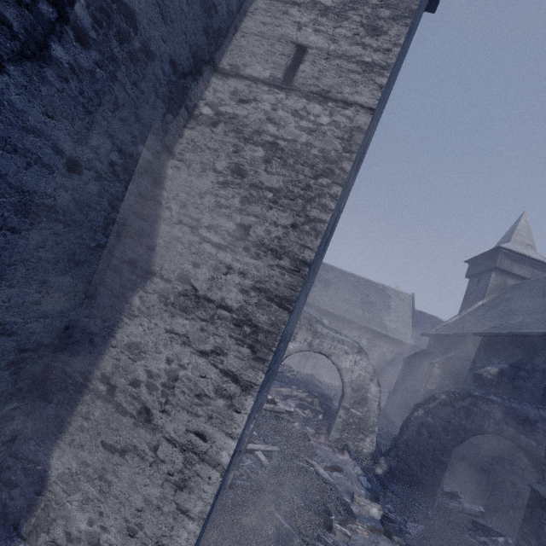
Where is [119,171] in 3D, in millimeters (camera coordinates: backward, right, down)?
(-3311, -1857, -1226)

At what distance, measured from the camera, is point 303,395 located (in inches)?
579

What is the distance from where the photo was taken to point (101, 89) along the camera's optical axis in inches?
109

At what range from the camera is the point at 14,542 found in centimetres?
301

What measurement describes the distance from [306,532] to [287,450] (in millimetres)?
2918

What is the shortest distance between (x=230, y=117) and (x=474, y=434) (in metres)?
11.4

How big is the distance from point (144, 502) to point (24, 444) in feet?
5.49

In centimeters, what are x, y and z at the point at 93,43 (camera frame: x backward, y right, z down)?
(-253, -166, -213)

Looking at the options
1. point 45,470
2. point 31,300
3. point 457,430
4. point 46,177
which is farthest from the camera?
point 457,430

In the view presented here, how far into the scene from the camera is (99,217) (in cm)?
327

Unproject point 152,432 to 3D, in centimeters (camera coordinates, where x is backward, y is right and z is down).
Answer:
(-317, -140, 185)

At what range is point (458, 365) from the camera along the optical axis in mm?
15750

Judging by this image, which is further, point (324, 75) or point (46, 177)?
point (324, 75)

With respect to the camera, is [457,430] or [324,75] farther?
[457,430]

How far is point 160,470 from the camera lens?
3066 millimetres

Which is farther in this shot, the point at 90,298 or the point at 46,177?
the point at 90,298

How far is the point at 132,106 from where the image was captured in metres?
3.15

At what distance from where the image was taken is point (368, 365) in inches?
429

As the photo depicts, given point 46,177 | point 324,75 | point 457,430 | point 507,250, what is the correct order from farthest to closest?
point 507,250 → point 457,430 → point 324,75 → point 46,177

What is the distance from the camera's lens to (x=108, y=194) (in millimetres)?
3281

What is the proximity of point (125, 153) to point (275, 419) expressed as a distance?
911 cm

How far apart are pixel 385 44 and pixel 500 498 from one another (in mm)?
14692

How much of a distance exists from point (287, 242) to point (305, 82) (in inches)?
98.3
